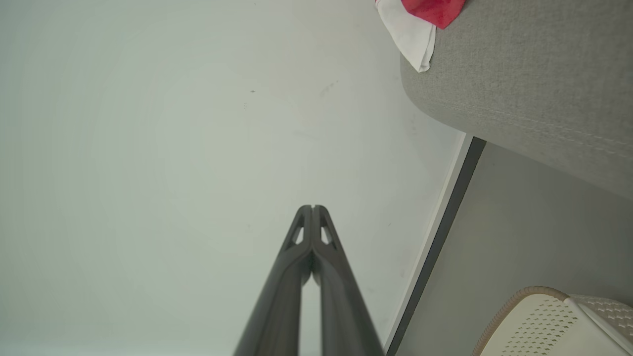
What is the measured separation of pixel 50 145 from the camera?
21.83 inches

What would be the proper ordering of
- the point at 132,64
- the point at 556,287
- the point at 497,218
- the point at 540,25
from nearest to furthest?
the point at 540,25, the point at 556,287, the point at 132,64, the point at 497,218

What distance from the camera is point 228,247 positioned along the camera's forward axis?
0.721 meters

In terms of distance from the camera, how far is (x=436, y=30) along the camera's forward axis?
264 mm

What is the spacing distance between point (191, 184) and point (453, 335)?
871 millimetres

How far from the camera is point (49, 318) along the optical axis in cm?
80.2

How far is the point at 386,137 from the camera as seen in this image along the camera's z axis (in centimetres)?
59.4

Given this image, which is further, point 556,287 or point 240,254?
point 240,254

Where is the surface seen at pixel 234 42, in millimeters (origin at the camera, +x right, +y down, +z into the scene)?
(-166, -321, 492)

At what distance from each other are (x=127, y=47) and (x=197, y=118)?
19.0 cm

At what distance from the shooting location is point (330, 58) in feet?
1.684

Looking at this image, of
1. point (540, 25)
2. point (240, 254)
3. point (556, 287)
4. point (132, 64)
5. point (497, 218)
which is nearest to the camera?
point (540, 25)

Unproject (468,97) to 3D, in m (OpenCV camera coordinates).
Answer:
(0.155, -0.102, 0.239)

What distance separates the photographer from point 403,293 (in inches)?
33.02

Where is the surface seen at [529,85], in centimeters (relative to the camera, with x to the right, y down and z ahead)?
(15.5, -8.1, 16.6)

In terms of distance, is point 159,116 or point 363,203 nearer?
point 159,116

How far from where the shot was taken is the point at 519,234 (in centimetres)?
52.0

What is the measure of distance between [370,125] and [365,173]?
0.404 ft

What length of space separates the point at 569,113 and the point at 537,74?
0.035 metres

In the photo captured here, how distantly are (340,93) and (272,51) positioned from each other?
0.169m

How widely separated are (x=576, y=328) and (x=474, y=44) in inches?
18.44

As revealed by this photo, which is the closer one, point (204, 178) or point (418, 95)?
point (418, 95)

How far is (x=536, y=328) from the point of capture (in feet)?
1.203
